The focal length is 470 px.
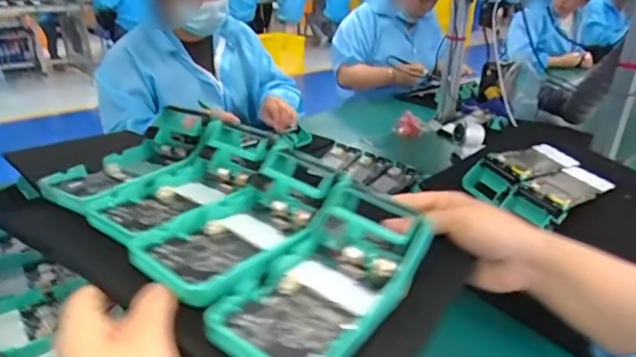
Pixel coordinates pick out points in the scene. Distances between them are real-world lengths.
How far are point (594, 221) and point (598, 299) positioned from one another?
0.319 metres

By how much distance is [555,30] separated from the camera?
2.230 metres

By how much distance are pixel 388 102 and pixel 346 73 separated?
0.736ft

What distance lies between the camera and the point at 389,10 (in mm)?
1729

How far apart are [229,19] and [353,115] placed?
571 millimetres

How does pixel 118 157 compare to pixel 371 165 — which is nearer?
pixel 118 157

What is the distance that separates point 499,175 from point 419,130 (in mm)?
607

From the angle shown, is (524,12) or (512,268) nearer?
(512,268)

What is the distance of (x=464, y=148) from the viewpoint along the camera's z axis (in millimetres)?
1149

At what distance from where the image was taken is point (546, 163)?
27.81 inches

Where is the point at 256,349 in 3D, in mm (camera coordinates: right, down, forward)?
(-34, 94, 256)

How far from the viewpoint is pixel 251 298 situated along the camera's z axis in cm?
30.2

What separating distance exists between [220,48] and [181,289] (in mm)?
1063

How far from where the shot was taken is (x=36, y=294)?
47.3 cm

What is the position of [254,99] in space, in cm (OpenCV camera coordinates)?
(-18.2, -22.7, 134.2)

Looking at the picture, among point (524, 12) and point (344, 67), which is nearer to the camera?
point (344, 67)

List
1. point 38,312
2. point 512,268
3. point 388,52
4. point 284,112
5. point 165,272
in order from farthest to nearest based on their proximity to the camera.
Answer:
point 388,52, point 284,112, point 38,312, point 512,268, point 165,272

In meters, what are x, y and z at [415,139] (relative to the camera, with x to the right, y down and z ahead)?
(0.272, -0.110, 1.313)

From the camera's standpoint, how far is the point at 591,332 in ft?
1.229

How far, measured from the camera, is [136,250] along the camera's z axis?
31.4 centimetres

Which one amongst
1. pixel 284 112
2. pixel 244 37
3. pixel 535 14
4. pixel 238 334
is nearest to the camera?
pixel 238 334

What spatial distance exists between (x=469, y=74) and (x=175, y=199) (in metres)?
1.551

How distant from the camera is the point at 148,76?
3.747 feet
